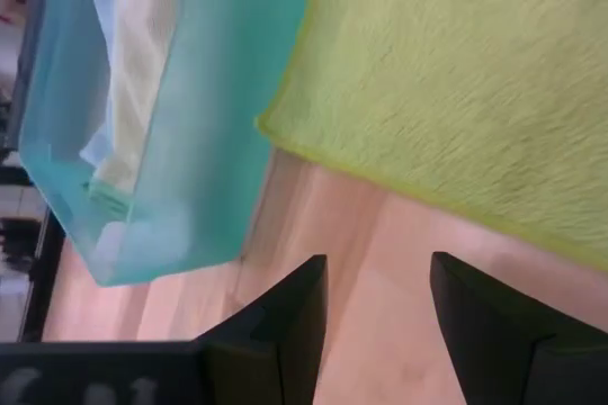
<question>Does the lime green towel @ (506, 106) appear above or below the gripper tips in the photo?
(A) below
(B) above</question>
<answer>B</answer>
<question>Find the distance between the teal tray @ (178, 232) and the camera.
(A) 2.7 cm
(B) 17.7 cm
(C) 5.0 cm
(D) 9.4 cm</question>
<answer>B</answer>
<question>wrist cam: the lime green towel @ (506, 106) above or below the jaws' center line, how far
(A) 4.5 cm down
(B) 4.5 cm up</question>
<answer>B</answer>
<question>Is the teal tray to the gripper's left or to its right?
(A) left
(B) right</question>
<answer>A</answer>
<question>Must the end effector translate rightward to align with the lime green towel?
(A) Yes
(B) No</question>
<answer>A</answer>
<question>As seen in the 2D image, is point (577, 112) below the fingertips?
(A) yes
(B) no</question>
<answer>B</answer>
